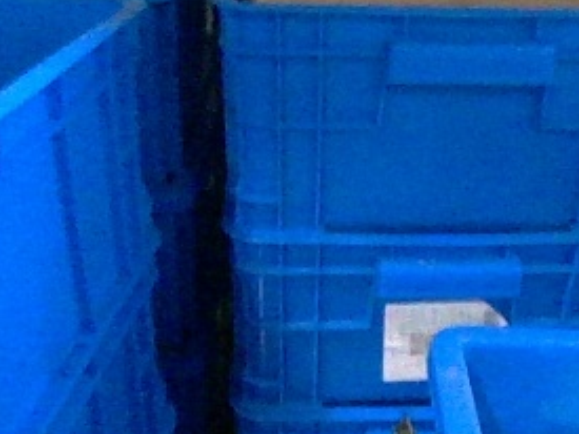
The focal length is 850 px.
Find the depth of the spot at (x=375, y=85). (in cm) It's about 54.9 cm away.
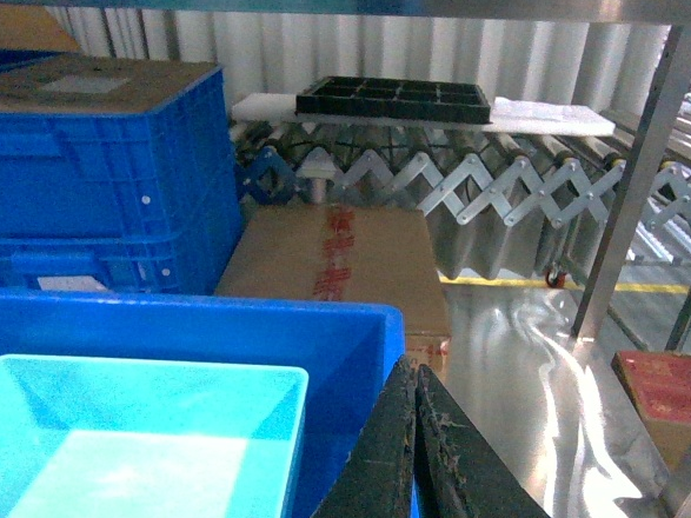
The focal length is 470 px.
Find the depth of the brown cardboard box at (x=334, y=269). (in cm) It's about 84.5 cm away.
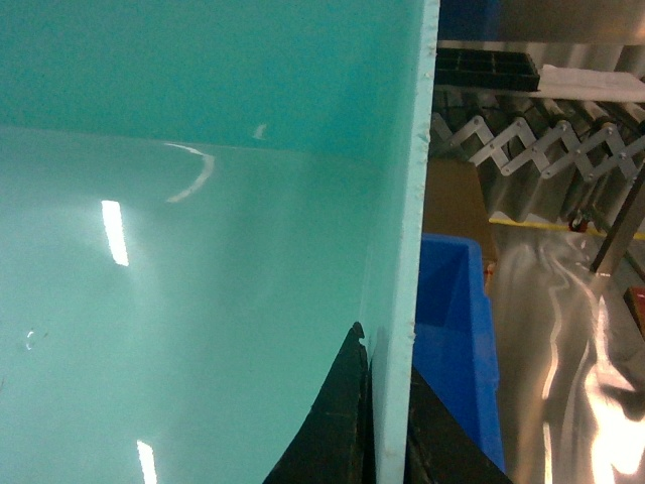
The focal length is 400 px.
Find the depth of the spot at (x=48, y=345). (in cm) It's about 17.4 cm away.
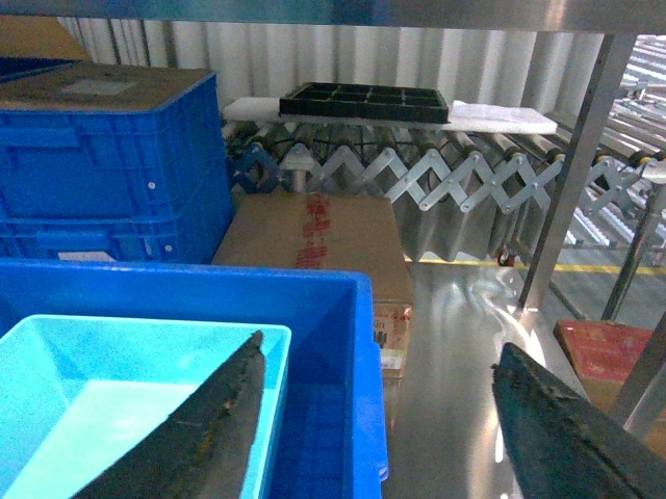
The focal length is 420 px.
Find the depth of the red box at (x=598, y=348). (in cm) It's about 96.8 cm away.
